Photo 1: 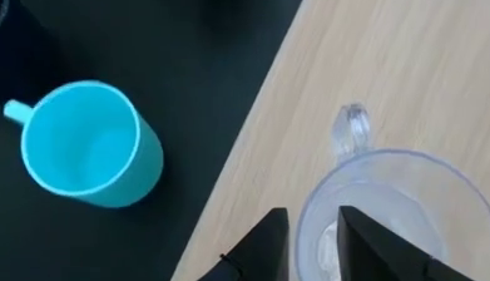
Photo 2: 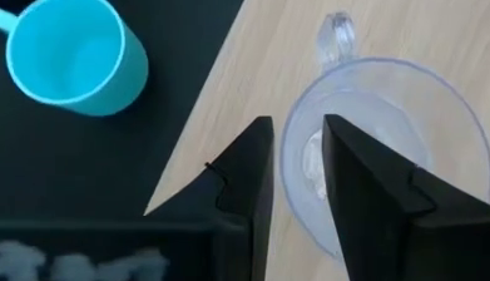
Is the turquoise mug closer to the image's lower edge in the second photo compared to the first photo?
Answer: No.
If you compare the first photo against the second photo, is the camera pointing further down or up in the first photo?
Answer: Up.
